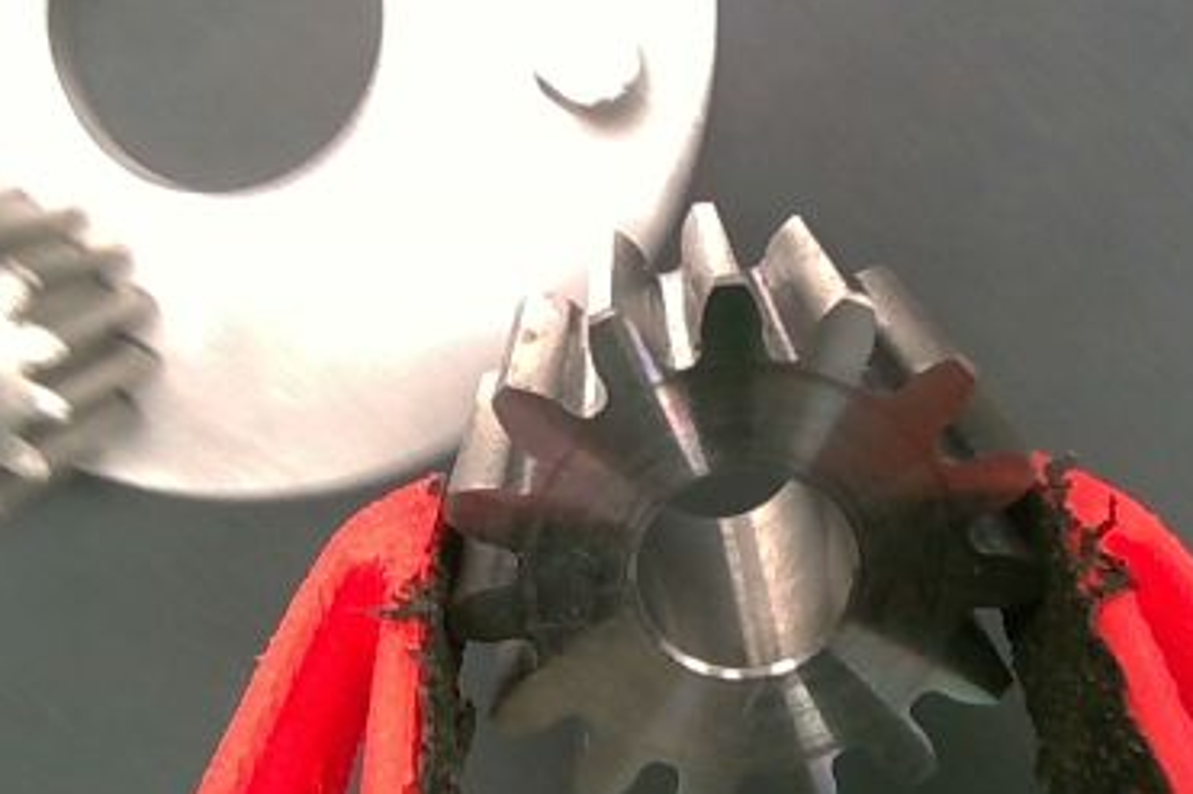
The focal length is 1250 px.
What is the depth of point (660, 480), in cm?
8.3
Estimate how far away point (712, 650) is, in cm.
8.6
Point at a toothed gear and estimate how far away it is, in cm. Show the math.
Location: (737, 538)
Edges: (481, 638), (953, 425)
Apparent size = sqrt((953 - 481)**2 + (638 - 425)**2) = 518 px
Physical size ~ 3.6 cm
Depth = focal length * physical size / apparent size = 1250 * 3.6 / 518 = 8.7 cm
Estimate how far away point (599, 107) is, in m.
0.175
